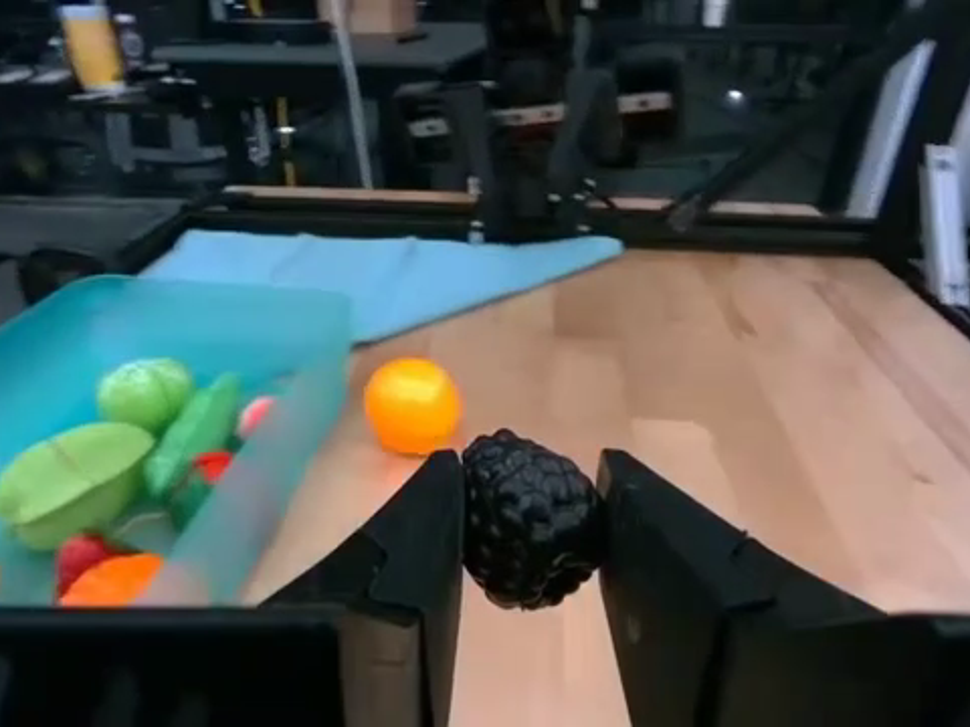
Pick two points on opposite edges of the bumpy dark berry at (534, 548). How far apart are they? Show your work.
Actual size ≈ 2.5 cm
Opposite edges: (533, 440), (536, 608)
Size in pixels = √((536 − 533)² + (608 − 440)²) = 168 px
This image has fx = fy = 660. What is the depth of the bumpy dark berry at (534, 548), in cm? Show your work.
Distance from the camera = focal length × actual size ÷ size in pixels = 660 × 2.5 ÷ 168 = 9.8 cm
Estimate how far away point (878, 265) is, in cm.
65.4
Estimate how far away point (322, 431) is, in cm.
38.8
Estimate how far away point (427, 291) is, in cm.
57.2
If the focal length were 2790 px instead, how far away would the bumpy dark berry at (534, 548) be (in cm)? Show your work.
Distance from the camera = focal length × actual size ÷ size in pixels = 2790 × 2.5 ÷ 168 = 41.5 cm
